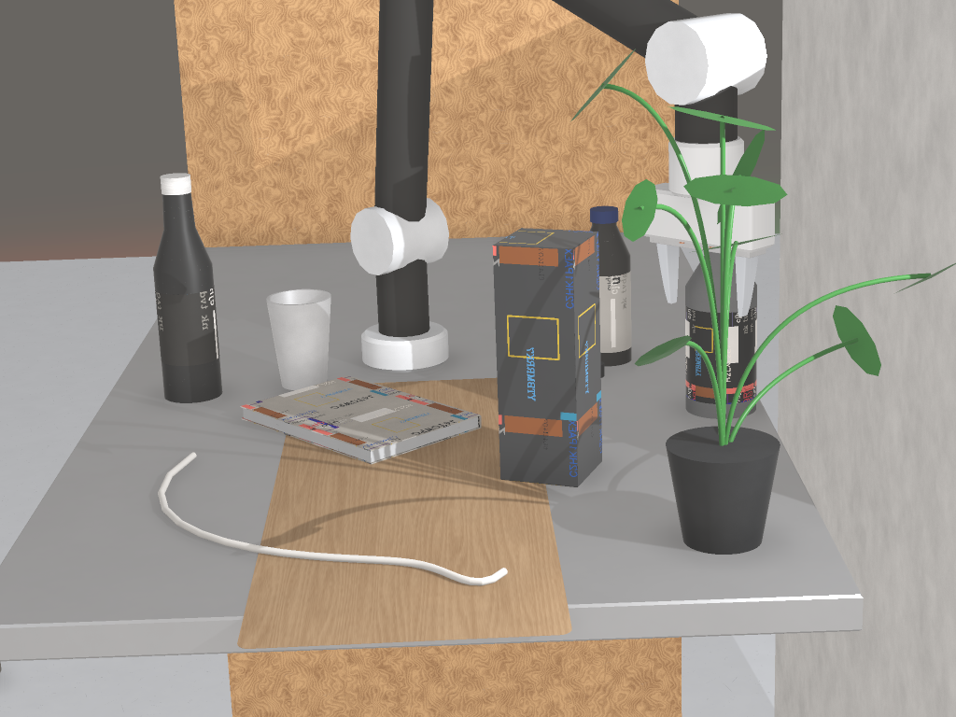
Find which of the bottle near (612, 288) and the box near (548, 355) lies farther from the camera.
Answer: The bottle.
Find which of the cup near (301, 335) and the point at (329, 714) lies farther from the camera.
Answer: The point at (329, 714).
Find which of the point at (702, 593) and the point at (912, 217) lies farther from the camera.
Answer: The point at (912, 217).
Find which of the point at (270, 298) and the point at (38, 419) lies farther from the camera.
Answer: The point at (38, 419).
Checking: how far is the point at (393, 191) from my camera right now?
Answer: 188 cm.
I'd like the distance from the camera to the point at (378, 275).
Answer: 193 cm.
